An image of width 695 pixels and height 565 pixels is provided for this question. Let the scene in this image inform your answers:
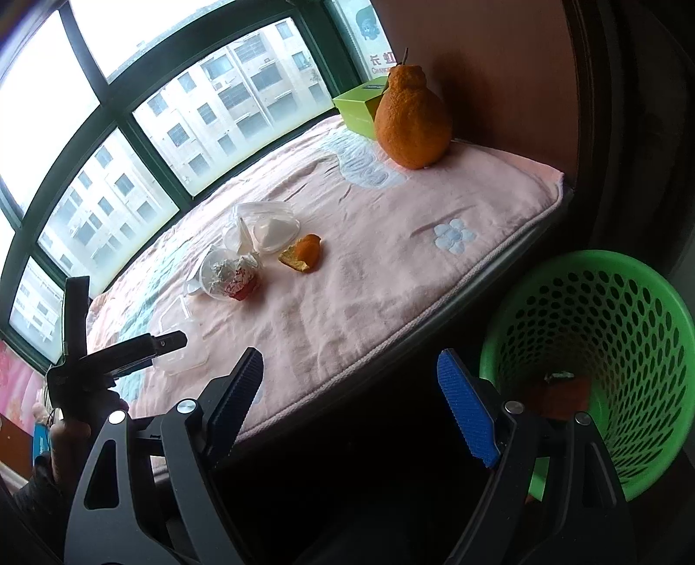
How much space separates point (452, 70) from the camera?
0.249 meters

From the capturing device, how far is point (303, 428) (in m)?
0.205

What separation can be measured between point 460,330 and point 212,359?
0.858 ft

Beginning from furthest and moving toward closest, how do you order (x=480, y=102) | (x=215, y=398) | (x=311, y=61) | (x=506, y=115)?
(x=311, y=61)
(x=480, y=102)
(x=506, y=115)
(x=215, y=398)

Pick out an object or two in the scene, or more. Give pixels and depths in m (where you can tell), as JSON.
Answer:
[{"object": "clear tray", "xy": [194, 350]}, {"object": "fruit", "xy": [411, 126], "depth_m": 0.281}, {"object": "basket", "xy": [608, 326]}, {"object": "dark orange scrap", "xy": [560, 391], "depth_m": 0.293}, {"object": "wrapper", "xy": [234, 273], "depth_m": 0.277}]

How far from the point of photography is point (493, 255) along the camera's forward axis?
0.208m

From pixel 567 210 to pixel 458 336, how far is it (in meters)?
0.194

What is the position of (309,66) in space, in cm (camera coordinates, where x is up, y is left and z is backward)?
(67.7, 12.7, -63.8)

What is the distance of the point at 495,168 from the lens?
26.0 centimetres

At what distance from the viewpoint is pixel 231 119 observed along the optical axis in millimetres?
646

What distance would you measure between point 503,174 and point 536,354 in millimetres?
257

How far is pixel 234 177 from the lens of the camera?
2.229ft

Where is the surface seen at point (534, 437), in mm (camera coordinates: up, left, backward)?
(-45, -53, -54)

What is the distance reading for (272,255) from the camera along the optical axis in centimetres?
33.8

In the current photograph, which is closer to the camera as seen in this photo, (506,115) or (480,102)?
(506,115)

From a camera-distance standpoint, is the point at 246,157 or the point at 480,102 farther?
the point at 246,157

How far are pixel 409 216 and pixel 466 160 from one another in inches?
4.75

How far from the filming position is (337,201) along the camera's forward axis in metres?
0.360
